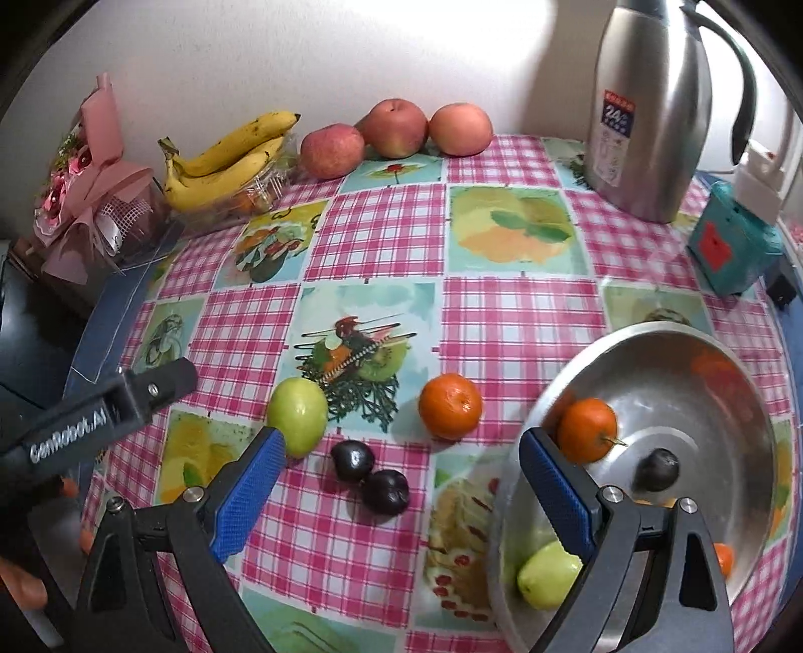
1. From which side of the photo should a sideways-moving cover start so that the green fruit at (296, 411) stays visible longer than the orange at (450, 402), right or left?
right
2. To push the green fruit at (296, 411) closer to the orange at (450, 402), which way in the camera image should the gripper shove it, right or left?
right
